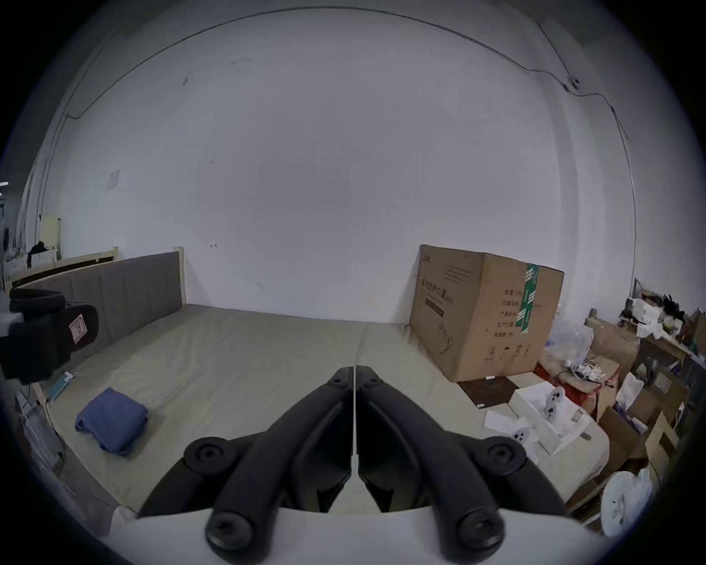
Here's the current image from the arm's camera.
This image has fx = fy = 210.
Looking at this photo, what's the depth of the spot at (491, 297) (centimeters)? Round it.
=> 62
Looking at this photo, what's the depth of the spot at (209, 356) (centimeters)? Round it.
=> 66
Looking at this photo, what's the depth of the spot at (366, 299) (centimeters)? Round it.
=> 123
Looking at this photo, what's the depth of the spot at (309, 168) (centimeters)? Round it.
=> 105
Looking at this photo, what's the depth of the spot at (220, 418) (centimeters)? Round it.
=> 40
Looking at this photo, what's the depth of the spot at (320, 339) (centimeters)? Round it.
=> 95
